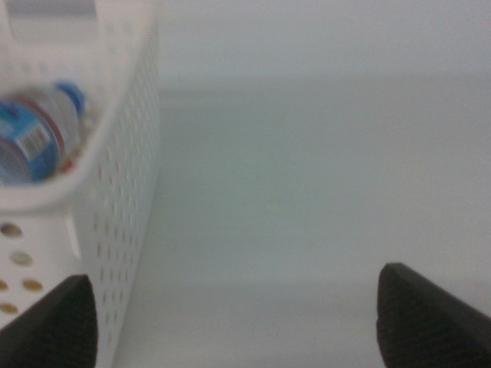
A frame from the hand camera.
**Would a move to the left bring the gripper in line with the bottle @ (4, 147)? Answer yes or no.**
yes

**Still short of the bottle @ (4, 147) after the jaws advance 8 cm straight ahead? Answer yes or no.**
yes

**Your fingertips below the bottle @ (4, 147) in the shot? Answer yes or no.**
yes

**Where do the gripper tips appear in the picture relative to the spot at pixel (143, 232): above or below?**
below

